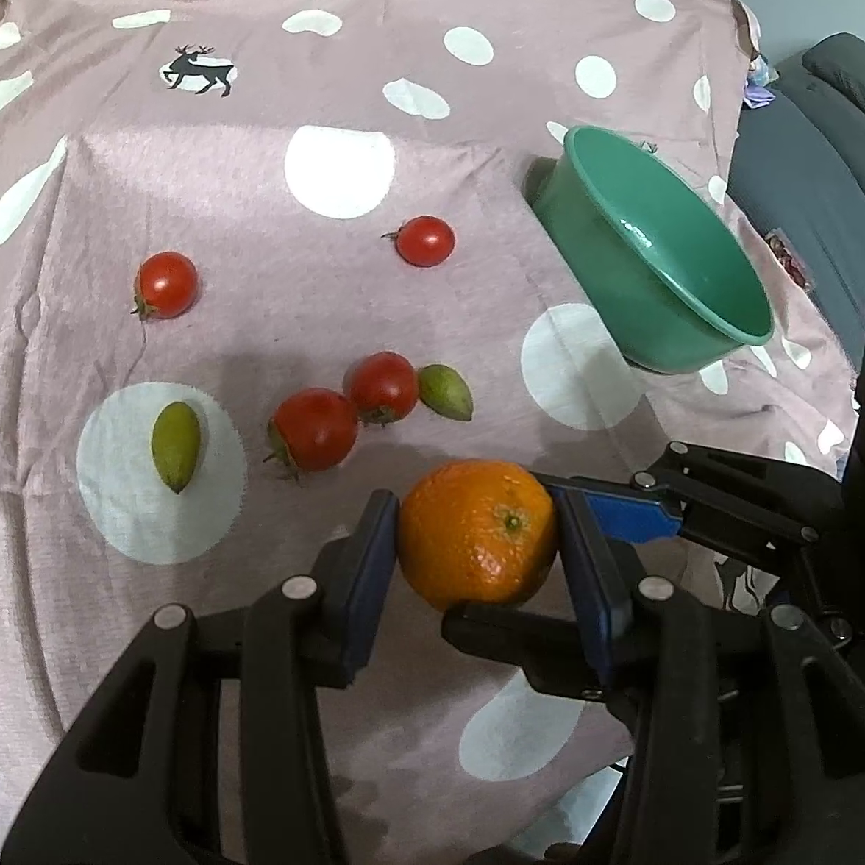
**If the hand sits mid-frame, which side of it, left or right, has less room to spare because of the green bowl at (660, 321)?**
Right.

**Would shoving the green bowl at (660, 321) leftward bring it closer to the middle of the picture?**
Yes.

